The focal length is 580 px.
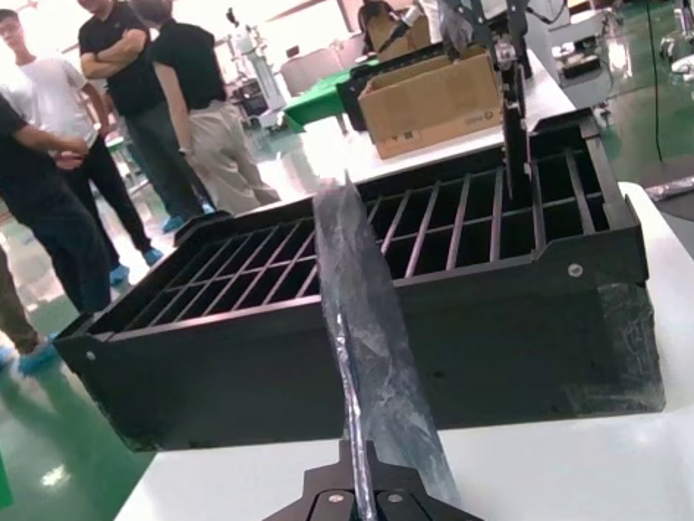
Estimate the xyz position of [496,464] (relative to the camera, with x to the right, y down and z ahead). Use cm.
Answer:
(12.1, 16.5, 47.5)

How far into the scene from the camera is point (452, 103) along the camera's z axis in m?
1.322

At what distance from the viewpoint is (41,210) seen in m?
2.626

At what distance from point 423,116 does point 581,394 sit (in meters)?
0.978

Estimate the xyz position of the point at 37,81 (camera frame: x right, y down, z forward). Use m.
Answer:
(-1.761, -1.018, 3.141)

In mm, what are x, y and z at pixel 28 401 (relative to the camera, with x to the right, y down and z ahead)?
(-1479, 656, 2601)

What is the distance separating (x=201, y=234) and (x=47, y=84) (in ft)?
9.642

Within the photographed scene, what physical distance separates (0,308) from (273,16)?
16.938 ft

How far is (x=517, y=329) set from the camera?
0.458 metres

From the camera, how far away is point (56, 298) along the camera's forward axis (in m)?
3.823

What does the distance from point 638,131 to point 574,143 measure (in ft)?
8.894

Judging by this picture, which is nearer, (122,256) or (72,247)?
(72,247)

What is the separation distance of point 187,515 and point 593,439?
370 mm

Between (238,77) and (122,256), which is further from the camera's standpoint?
(238,77)

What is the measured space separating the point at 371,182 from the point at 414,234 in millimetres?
166

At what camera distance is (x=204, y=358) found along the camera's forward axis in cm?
55.8

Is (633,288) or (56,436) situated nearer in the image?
(633,288)

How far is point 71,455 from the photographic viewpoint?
2070 mm

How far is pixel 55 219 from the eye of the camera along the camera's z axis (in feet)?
8.729

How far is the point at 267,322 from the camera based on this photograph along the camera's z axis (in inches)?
20.30

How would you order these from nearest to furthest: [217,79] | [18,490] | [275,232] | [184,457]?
[184,457] → [275,232] → [18,490] → [217,79]

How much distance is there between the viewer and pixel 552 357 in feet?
1.518

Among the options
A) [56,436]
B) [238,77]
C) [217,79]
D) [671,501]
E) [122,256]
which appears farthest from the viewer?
[238,77]
